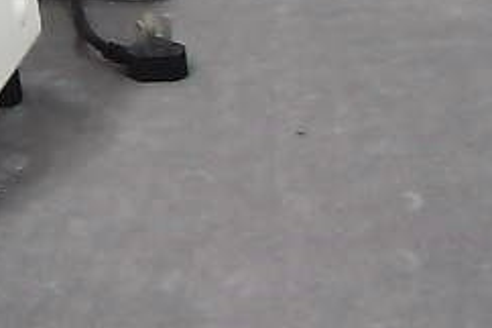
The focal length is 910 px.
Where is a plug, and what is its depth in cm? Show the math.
Location: (157, 58)
Opposite edges: (129, 46), (183, 46)
Apparent size = 183 − 129 = 54 px
Actual size ≈ 3.4 cm
Distance = focal length × actual size / apparent size = 910 × 3.4 / 54 = 57.3 cm
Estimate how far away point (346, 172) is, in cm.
45.3
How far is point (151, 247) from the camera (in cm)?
39.6
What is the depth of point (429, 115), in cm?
50.9
